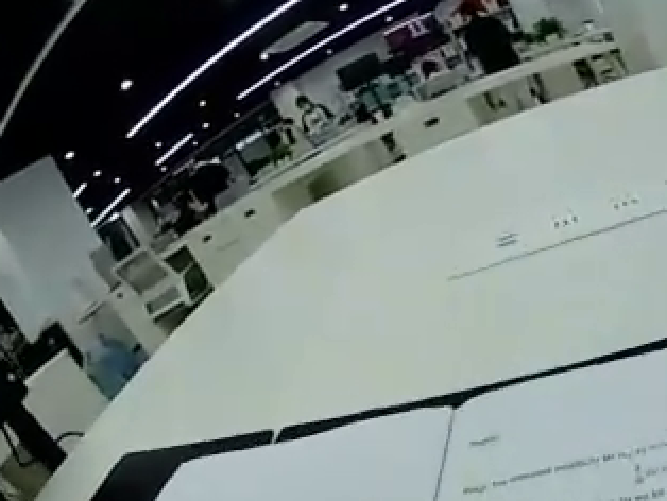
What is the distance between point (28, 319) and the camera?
378.7 centimetres

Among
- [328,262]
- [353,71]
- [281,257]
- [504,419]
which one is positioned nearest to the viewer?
[504,419]

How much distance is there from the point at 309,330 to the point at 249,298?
218 mm

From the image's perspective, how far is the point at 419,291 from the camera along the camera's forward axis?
0.29 metres

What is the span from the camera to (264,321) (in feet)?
1.37

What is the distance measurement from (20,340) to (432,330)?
516.0 centimetres

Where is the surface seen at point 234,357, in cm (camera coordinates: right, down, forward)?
(-8.6, 9.0, 37.3)

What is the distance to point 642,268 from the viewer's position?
0.591 feet

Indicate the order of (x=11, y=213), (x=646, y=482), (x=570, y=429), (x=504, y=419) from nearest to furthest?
1. (x=646, y=482)
2. (x=570, y=429)
3. (x=504, y=419)
4. (x=11, y=213)

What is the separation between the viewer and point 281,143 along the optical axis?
5698 millimetres

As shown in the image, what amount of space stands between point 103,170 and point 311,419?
245.26 inches

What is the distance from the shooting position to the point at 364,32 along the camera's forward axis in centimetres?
590.8

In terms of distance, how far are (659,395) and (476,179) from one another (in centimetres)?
40.1

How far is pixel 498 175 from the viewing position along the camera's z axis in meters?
0.45

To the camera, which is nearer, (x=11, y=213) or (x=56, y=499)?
(x=56, y=499)

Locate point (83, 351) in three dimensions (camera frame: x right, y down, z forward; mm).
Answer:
(-2410, 844, 3749)

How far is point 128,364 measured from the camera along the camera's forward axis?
3.35 m

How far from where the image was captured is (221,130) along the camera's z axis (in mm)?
5894

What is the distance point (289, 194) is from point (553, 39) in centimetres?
379.8

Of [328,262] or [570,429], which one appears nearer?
[570,429]

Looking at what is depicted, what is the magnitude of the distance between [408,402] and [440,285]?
11.0cm

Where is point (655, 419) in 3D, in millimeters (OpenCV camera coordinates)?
(92, 45, 98)

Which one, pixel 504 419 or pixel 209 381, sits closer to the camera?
pixel 504 419
